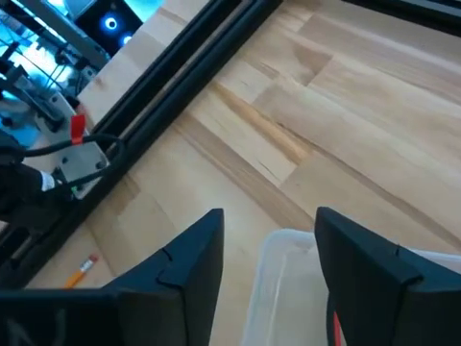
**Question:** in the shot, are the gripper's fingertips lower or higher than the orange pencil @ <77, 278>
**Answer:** Higher.

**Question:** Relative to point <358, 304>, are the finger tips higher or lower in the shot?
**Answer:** Higher.

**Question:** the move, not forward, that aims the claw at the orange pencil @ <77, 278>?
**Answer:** Left: 18.3 cm, then down: 15.6 cm.

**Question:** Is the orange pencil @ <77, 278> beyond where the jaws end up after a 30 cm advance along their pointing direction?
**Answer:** No.

